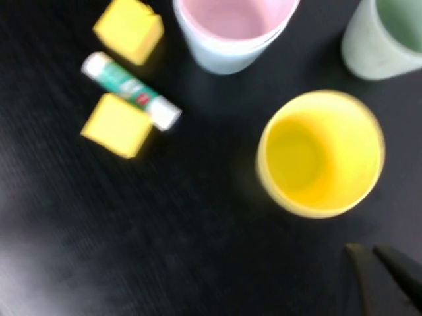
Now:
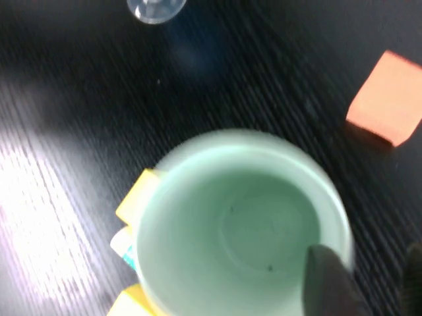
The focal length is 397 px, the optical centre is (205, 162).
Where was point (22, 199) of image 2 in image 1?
out of view
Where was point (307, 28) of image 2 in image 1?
out of view
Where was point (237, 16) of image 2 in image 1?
out of view
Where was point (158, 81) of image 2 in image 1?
out of view
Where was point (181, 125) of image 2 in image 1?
out of view
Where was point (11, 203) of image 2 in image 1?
out of view
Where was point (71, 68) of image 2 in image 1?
out of view
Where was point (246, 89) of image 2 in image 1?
out of view
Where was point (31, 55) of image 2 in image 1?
out of view
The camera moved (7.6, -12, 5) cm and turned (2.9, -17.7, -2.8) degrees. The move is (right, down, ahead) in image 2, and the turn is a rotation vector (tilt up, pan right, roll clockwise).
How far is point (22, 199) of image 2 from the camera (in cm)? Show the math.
Same point in image 1: out of view, so can't triangulate
Depth by eye: about 34.2 cm
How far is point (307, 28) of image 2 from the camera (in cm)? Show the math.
Same point in image 1: out of view, so can't triangulate
Depth by eye: about 29.3 cm
